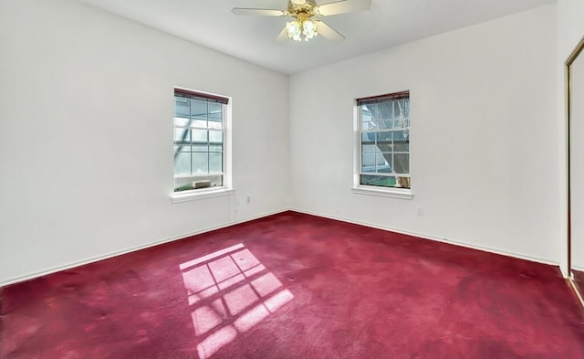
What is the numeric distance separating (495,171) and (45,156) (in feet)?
16.0

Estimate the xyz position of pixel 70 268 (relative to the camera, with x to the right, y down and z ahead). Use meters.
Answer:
(-2.32, 0.93, 2.73)

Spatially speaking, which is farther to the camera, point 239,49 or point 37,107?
point 239,49

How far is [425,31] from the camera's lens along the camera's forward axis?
3336 mm

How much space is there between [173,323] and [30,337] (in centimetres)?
89

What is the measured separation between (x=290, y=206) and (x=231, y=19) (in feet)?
11.5

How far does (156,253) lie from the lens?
3162 millimetres

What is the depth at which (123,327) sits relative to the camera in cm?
182

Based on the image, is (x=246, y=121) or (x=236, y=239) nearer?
(x=236, y=239)

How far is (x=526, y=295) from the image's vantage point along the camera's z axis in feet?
7.22

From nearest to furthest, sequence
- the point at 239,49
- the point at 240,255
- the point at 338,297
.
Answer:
the point at 338,297
the point at 240,255
the point at 239,49

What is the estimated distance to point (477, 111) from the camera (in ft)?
10.4

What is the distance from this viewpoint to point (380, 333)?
175 cm

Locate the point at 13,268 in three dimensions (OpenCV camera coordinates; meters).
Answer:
(-2.60, 0.82, 2.43)

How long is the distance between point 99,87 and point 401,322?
369 centimetres

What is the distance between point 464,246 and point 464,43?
2545 millimetres

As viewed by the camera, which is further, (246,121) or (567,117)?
(246,121)

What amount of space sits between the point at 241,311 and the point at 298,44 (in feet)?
11.3

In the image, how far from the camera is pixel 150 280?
2490mm

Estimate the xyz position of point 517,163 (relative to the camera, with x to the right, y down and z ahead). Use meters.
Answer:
(2.56, -0.19, 2.96)

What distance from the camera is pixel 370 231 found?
13.2 feet

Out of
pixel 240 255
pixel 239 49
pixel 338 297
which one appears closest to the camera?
pixel 338 297

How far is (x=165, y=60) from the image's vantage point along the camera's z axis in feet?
11.2
